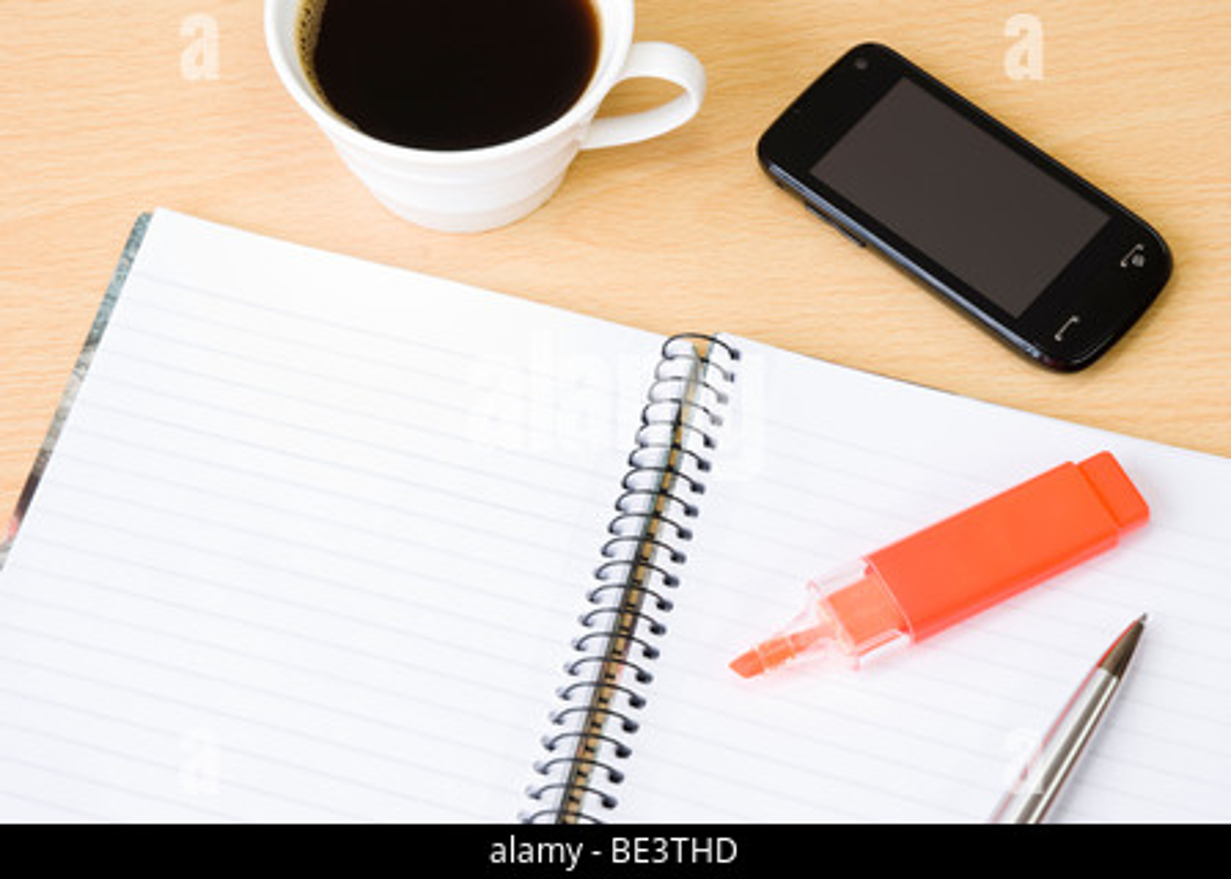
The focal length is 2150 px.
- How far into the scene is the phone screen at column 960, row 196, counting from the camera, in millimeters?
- 537 mm
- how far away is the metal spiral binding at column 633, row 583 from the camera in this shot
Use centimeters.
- 51.1 cm
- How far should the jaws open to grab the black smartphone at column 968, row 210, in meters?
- 0.043 m
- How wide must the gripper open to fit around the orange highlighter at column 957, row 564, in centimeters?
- 2.1 cm
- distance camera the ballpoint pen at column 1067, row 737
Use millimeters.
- 499 mm
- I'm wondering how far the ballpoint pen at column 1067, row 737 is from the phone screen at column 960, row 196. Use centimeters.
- 13.7 cm
